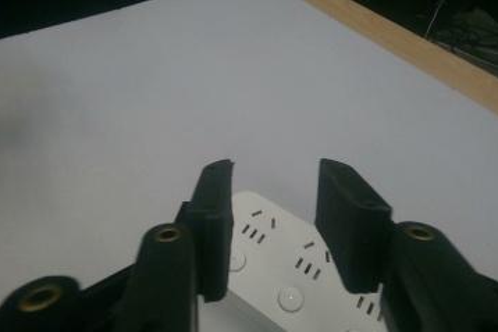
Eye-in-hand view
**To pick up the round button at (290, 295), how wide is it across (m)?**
0.014 meters

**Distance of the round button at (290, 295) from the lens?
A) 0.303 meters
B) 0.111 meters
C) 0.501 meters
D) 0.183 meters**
D)

